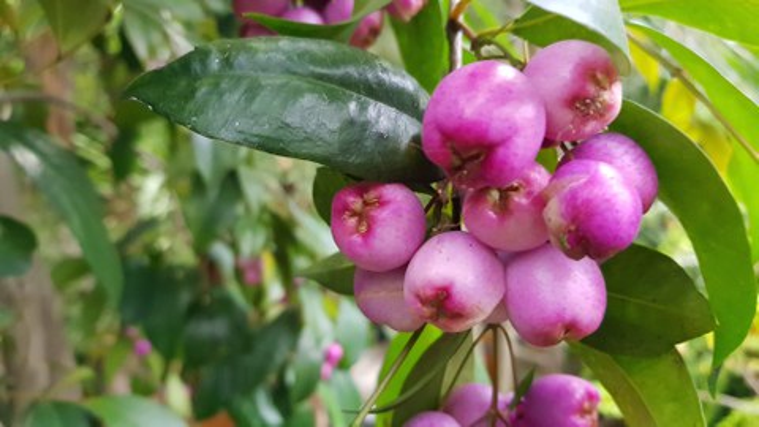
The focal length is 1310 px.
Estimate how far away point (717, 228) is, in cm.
24.6
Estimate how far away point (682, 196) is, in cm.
24.7
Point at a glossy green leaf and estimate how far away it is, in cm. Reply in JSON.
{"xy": [291, 105], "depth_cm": 22.5}
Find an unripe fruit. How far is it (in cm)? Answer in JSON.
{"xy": [484, 125], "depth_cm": 21.2}
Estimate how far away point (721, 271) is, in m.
0.25
